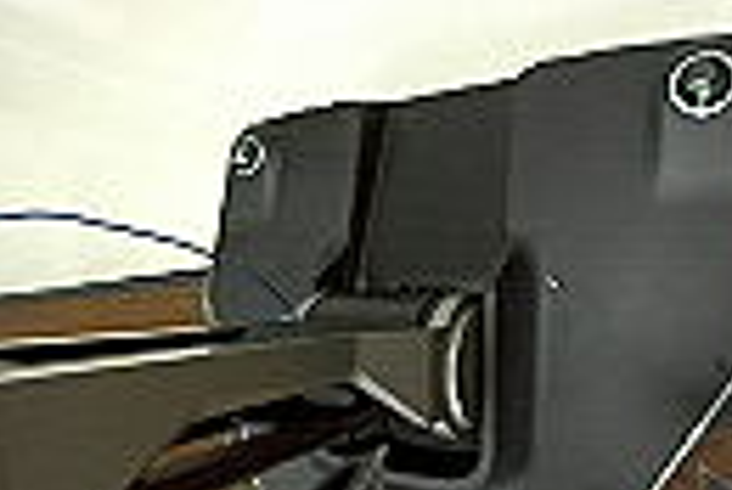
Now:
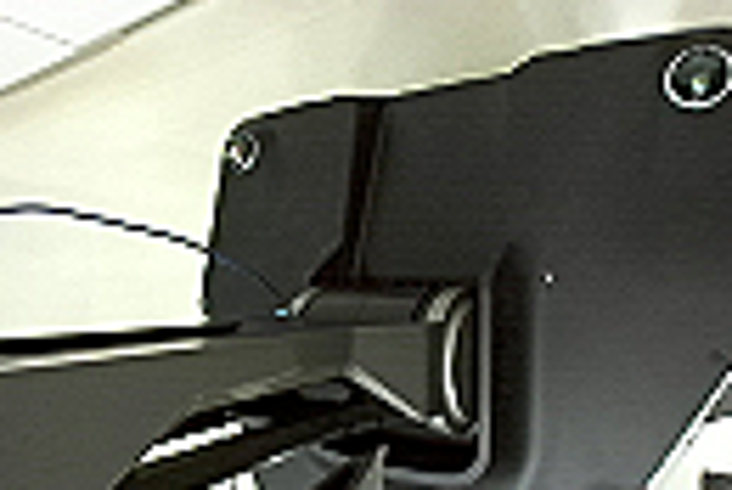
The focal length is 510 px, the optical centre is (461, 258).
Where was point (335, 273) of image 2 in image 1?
[340, 278]
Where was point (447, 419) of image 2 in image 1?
[451, 425]
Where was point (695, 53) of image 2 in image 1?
[700, 59]
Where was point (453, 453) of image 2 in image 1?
[457, 459]
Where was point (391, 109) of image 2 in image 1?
[396, 115]
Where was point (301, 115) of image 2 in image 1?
[305, 120]
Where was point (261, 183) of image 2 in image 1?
[267, 188]
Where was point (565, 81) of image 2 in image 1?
[570, 88]
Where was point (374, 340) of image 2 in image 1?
[379, 346]
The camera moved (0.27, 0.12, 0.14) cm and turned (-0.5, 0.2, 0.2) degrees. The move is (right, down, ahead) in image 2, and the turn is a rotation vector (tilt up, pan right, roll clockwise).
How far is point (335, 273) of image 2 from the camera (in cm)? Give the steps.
In image 1: (340, 278)
Lens distortion: small
Corrected for the turn = (340, 278) rotated by (0.5, -0.2, -0.2) degrees = (338, 274)
Shift in x = 338 - 335 = 3 px, too small to triangulate
Depth by eye: about 56.6 cm
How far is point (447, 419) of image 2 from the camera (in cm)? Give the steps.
In image 1: (451, 425)
Lens distortion: small
Corrected for the turn = (451, 425) rotated by (0.5, -0.2, -0.2) degrees = (450, 420)
Shift in x = 450 - 447 = 3 px, too small to triangulate
Depth by eye: about 39.9 cm
